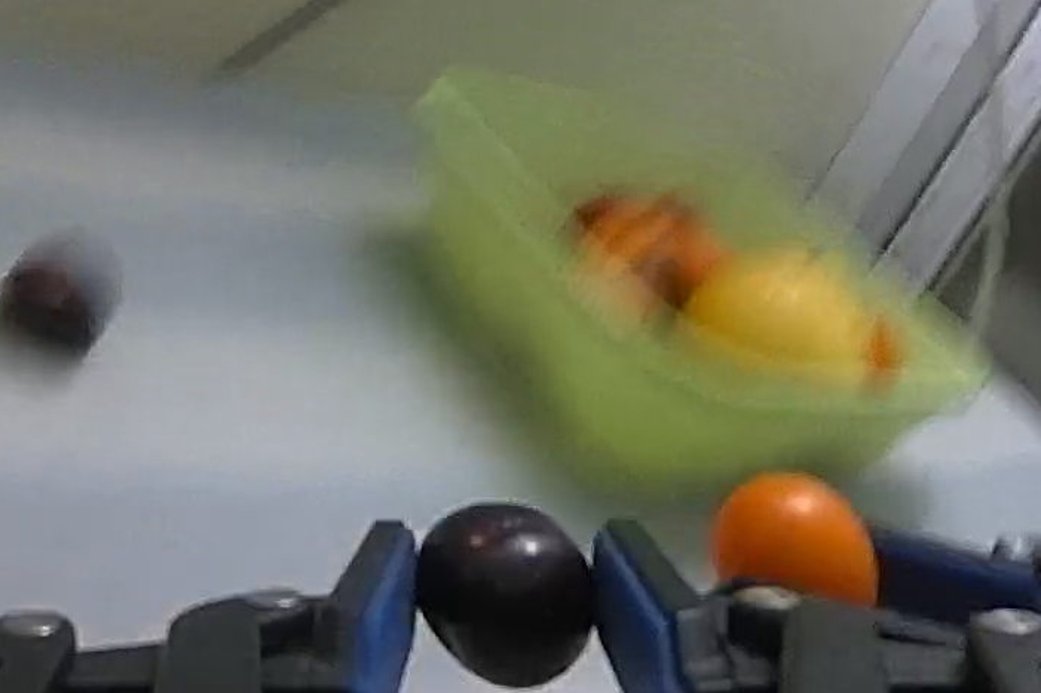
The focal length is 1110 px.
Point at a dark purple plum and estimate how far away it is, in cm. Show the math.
Location: (501, 594)
Opposite edges: (504, 503), (504, 686)
Size in the image = 686 - 503 = 183 px
Physical size: about 2.6 cm
Distance = focal length * physical size / size in the image = 1110 * 2.6 / 183 = 15.8 cm
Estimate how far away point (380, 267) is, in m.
0.36
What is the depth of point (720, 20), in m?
0.59
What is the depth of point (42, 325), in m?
0.24
